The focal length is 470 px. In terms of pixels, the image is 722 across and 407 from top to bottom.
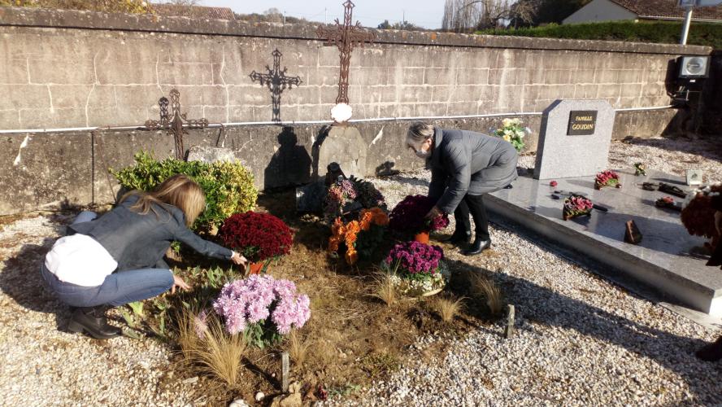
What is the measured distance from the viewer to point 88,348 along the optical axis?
3.83 meters

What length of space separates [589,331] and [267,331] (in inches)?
111

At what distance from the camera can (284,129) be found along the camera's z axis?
8.12 metres

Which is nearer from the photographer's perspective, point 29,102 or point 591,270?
point 591,270

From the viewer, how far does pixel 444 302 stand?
4.38 meters

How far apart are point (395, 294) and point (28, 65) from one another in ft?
20.4

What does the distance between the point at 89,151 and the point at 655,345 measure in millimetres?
7322

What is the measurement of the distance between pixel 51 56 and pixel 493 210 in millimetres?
6953

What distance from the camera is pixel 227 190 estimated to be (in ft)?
19.2

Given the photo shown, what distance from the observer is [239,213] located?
17.9 feet

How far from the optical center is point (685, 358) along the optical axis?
3.86 m

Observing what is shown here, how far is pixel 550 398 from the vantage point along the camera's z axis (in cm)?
339

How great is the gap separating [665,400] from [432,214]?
2538 millimetres

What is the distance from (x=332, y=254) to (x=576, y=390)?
2.95 metres

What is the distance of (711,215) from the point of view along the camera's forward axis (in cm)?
493

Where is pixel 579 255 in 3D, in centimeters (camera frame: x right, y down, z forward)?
(269, 64, 581)

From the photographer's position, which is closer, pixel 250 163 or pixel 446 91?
pixel 250 163

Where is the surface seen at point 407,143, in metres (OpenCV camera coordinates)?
(0.50, -0.64, 5.02)

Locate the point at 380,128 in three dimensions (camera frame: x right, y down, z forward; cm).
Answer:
(38, -144, 903)

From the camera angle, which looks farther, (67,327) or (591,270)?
(591,270)

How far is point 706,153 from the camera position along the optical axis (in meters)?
11.8

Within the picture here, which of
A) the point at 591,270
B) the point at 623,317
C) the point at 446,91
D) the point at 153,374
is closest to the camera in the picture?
the point at 153,374

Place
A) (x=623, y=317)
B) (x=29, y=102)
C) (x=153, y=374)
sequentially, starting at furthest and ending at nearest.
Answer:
(x=29, y=102), (x=623, y=317), (x=153, y=374)
